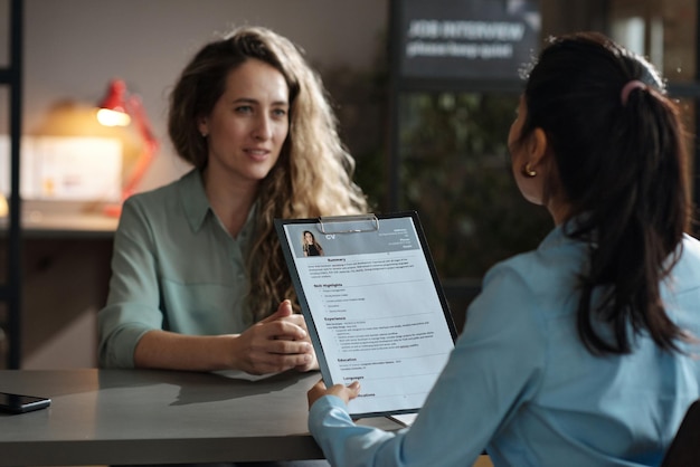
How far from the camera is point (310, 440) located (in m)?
1.33

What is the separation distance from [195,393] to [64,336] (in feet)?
13.0

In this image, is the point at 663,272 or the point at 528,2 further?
the point at 528,2

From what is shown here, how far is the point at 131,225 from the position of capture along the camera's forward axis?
6.86ft

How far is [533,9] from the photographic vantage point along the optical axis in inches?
164

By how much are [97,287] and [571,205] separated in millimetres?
4489

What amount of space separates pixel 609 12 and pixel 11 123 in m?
3.35

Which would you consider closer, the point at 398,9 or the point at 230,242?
the point at 230,242

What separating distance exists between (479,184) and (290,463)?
4411 mm

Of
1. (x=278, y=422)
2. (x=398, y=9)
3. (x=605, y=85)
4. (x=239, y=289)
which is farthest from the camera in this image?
(x=398, y=9)

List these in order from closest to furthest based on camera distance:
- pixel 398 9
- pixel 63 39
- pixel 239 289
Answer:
pixel 239 289 < pixel 398 9 < pixel 63 39

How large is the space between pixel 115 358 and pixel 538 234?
4.47 meters

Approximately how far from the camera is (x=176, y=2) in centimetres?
545

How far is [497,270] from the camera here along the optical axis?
43.5 inches

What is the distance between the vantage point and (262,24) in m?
5.55

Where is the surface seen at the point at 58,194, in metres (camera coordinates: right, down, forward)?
(-1.54, -0.20, 5.41)

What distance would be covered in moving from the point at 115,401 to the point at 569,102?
2.65ft

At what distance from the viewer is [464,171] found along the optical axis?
6062 millimetres

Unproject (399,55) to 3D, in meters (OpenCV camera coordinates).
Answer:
(0.18, -0.66, 3.77)

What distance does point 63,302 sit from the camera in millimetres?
5328

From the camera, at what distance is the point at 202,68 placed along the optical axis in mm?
2207

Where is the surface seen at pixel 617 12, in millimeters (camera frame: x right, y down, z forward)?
(1428, -1177, 5465)

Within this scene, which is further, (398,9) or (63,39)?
(63,39)
